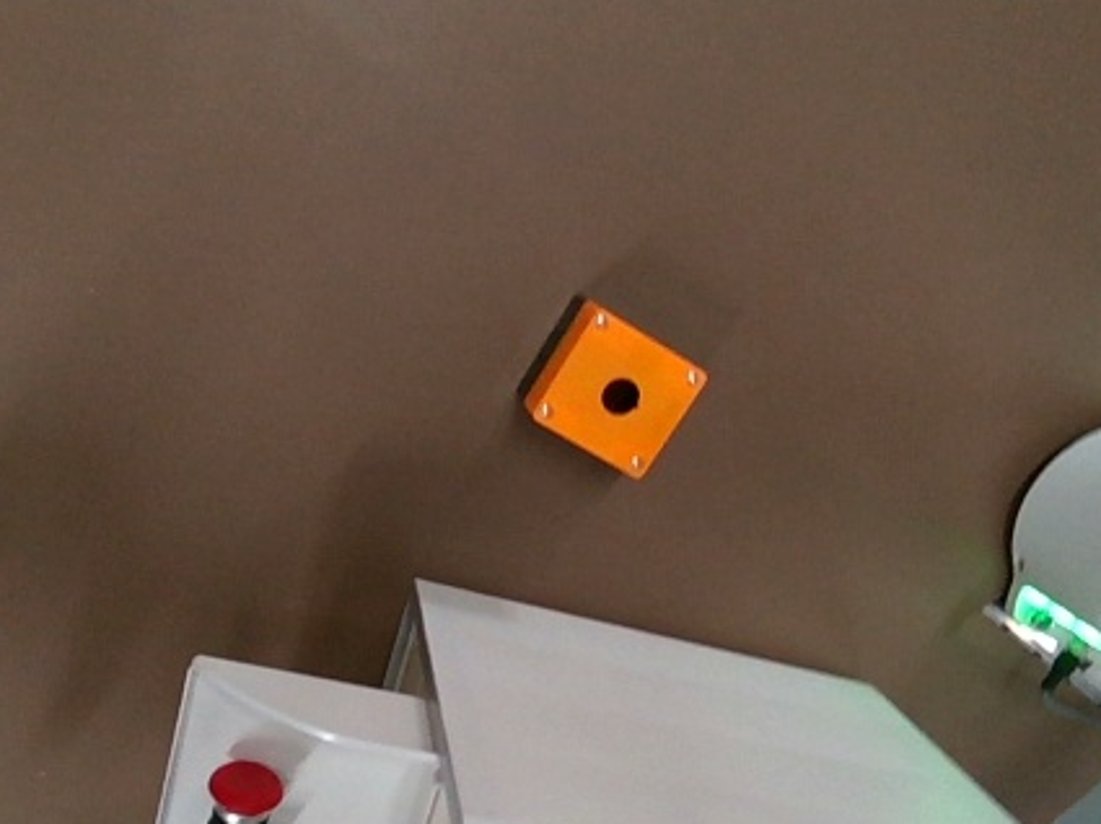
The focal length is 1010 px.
Input: Estimate the orange box near (x=610, y=389)'s real width, not how big it looks in the image. Give it in centimeters.
Output: 8.7cm.
Input: How far would I have to move to get from the orange box near (x=610, y=389) to the red button near (x=247, y=789) in a straight line in centimeters?
Output: 30.0cm.
